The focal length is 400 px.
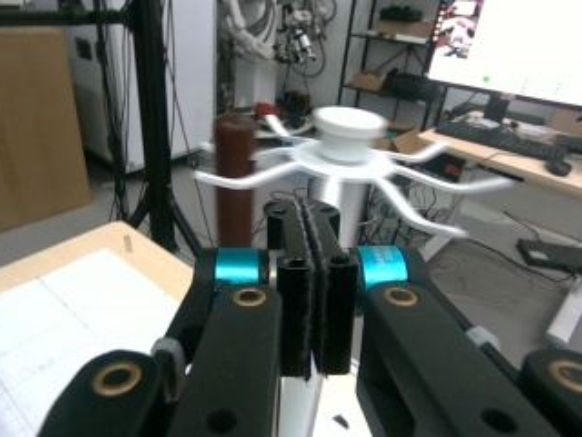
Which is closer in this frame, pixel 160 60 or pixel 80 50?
pixel 160 60

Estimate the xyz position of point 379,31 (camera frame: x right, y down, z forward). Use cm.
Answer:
(67.7, -144.6, 311.4)

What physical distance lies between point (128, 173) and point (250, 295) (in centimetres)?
244.7

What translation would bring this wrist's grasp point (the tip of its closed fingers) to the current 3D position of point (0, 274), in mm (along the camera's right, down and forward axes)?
(-533, 94, 567)

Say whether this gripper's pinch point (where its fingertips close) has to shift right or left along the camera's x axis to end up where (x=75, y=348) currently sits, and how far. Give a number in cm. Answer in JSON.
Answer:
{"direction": "left", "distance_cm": 31.3}

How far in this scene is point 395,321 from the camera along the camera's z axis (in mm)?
66

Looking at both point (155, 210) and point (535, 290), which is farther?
point (535, 290)

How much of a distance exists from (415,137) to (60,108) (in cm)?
219.8

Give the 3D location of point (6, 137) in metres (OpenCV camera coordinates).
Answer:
(-1.290, -0.368, 1.678)

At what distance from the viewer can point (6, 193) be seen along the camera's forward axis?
1.763 meters

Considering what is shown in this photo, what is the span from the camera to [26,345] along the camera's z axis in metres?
0.544

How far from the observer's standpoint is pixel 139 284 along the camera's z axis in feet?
2.231

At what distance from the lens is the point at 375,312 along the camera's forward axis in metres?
0.070

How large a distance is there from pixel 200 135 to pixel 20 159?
3.880ft

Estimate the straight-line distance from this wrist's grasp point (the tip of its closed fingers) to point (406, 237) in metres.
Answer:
2.117

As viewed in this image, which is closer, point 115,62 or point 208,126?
point 115,62

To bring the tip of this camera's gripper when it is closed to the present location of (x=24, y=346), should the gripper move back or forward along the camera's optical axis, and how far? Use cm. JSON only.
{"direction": "forward", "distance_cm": 42.6}

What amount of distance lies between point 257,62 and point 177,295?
2705 mm

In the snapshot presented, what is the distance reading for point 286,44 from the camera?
3.089 meters

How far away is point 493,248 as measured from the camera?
2168 millimetres

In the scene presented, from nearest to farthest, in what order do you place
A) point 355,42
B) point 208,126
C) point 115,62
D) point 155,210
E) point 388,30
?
1. point 155,210
2. point 115,62
3. point 208,126
4. point 388,30
5. point 355,42

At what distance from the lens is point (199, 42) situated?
2.393m

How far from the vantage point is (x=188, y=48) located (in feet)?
7.693

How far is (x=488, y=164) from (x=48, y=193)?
6.536 feet

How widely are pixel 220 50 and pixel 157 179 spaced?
1.824 m

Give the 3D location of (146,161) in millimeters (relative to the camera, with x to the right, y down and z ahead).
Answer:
(-584, -231, 1550)

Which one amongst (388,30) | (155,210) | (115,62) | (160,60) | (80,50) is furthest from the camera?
(388,30)
